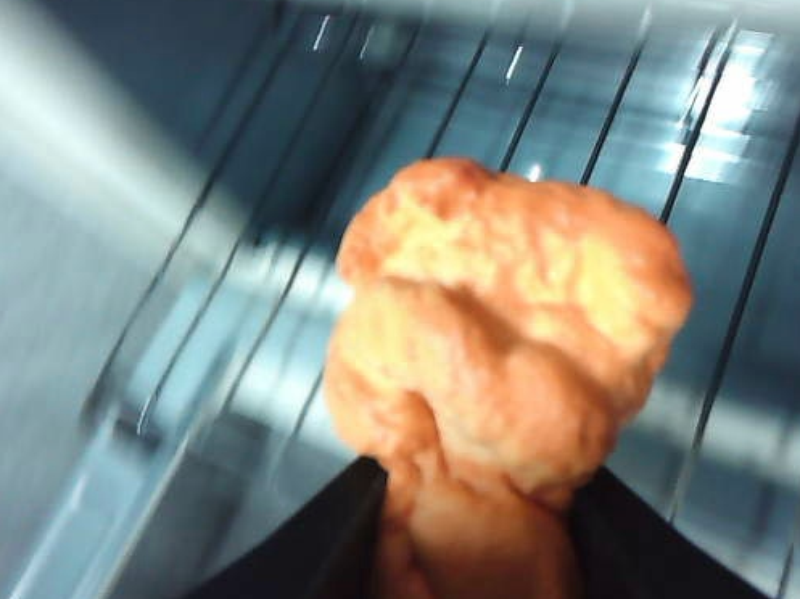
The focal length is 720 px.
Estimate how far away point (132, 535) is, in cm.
26.7
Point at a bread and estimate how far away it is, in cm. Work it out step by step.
Pixel: (517, 309)
Edges: (326, 390), (605, 454)
Size in pixels = sqrt((605 - 326)**2 + (454 - 390)**2) = 286 px
Actual size ~ 3.8 cm
Distance = focal length * actual size / size in pixels = 720 * 3.8 / 286 = 9.6 cm
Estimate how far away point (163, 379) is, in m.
0.290
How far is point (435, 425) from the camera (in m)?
0.093
